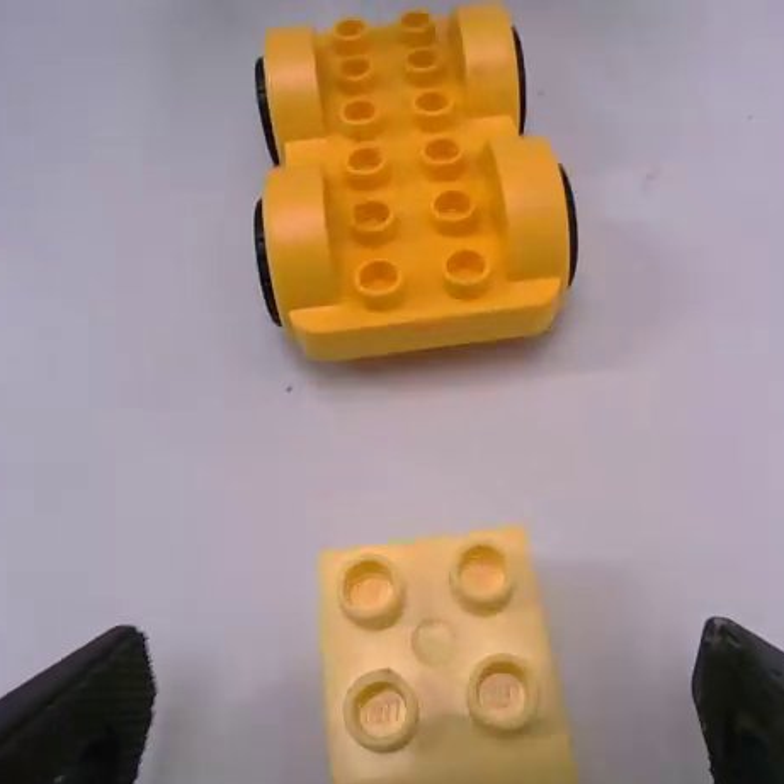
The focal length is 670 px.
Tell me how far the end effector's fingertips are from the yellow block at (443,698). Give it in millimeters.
6mm
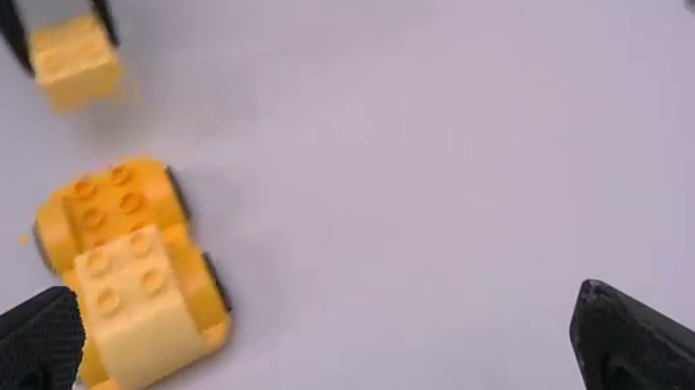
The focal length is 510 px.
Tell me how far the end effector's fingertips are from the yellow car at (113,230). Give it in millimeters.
146mm
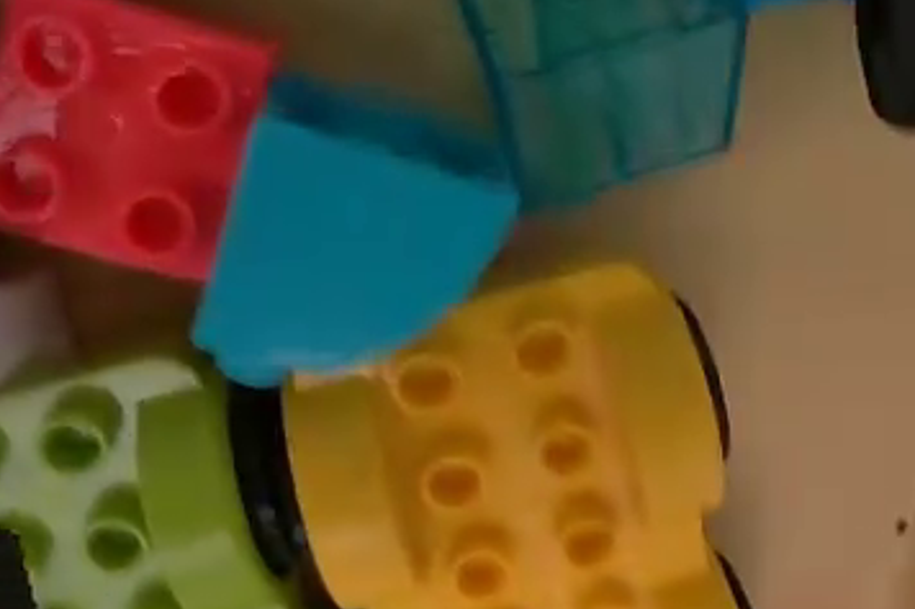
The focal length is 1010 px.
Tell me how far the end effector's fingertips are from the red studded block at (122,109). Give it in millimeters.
74mm
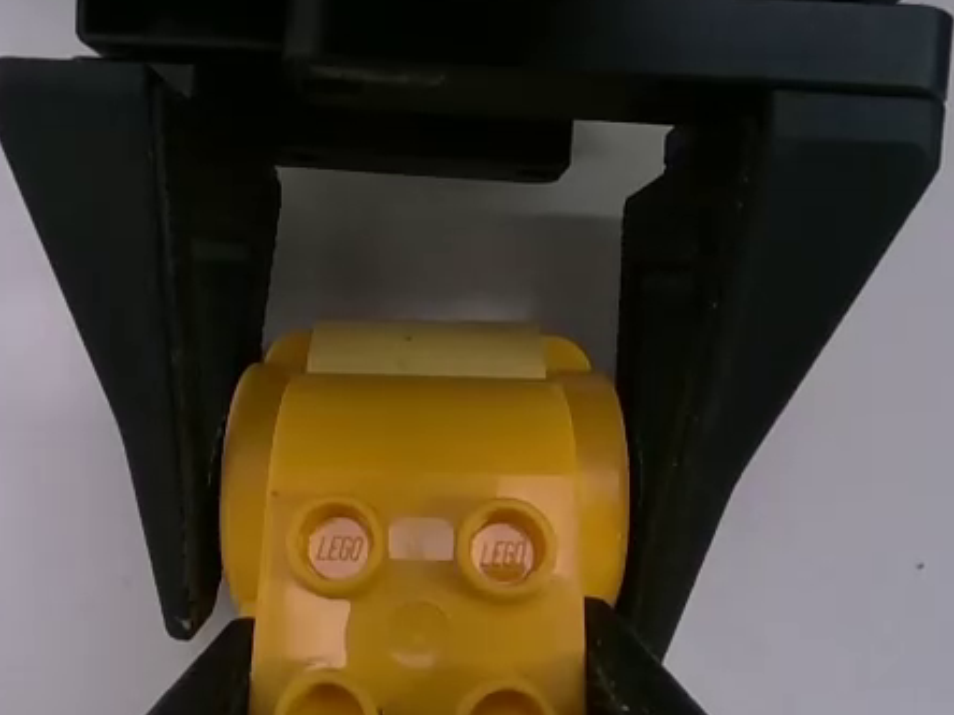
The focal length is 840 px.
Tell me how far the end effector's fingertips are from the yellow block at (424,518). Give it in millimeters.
20mm
